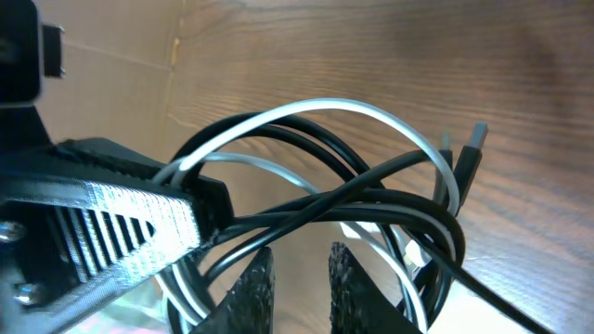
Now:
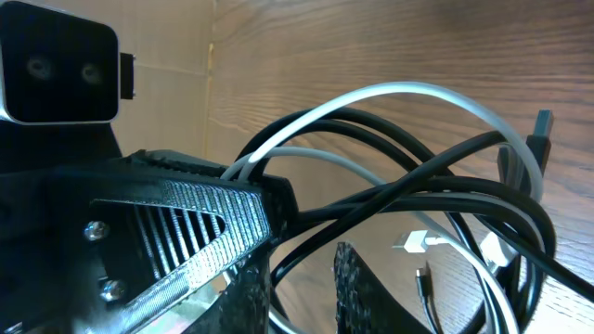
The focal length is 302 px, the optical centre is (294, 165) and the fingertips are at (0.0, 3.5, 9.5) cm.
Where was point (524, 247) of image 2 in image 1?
[438, 255]
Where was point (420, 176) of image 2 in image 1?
[355, 187]
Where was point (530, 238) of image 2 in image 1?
[445, 248]
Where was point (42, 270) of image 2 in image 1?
out of view
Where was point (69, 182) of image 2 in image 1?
out of view
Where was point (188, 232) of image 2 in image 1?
[116, 236]
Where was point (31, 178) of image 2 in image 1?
out of view
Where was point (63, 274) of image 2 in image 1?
out of view
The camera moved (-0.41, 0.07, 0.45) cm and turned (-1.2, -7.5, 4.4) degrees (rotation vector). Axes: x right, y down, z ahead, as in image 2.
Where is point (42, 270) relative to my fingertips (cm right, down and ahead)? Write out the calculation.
In image 1: out of view, so can't triangulate
Estimated depth ≈ 10.2 cm
Right of the camera = (x − centre x) × depth ÷ focal length = (42 − 294) × 10.2 ÷ 302 = -8.5 cm
Down from the camera = (y − centre y) × depth ÷ focal length = (270 − 165) × 10.2 ÷ 302 = 3.5 cm
From the fingertips = (right, down, depth) − fingertips = (-8.5, 3.5, 10.2) − (0.0, 3.5, 9.5) = (-8.5, 0.0, 0.7) cm
Between the fingers? no
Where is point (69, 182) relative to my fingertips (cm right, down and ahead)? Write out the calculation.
In image 1: out of view, so can't triangulate
Estimated depth ≈ 9.7 cm
Right of the camera = (x − centre x) × depth ÷ focal length = (69 − 294) × 9.7 ÷ 302 = -7.2 cm
Down from the camera = (y − centre y) × depth ÷ focal length = (182 − 165) × 9.7 ÷ 302 = 0.5 cm
From the fingertips = (right, down, depth) − fingertips = (-7.2, 0.5, 9.7) − (0.0, 3.5, 9.5) = (-7.2, -3.0, 0.2) cm
Between the fingers? no
